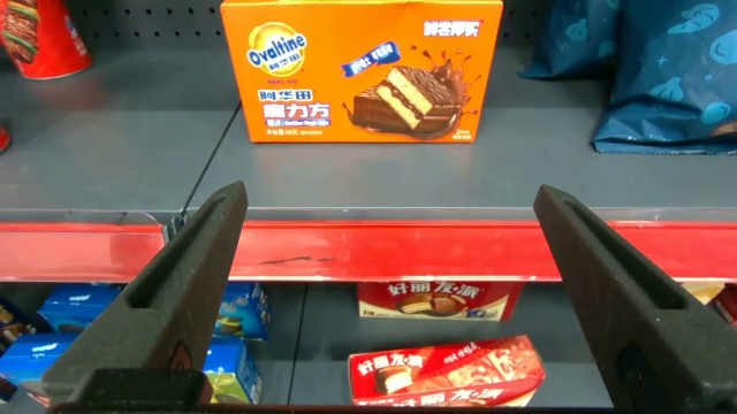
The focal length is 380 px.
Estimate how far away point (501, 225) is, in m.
0.24
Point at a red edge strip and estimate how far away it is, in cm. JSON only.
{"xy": [369, 250], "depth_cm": 24.6}
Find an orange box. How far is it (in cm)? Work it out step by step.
Pixel: (363, 69)
Opposite edges: (234, 71), (488, 71)
Apparent size = 488 − 234 = 254 px
Physical size ≈ 18.5 cm
Depth = focal length × physical size / apparent size = 380 × 18.5 / 254 = 27.7 cm
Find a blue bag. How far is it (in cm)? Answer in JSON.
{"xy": [667, 58], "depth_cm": 27.2}
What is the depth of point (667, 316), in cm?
7.4
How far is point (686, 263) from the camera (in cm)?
24.6
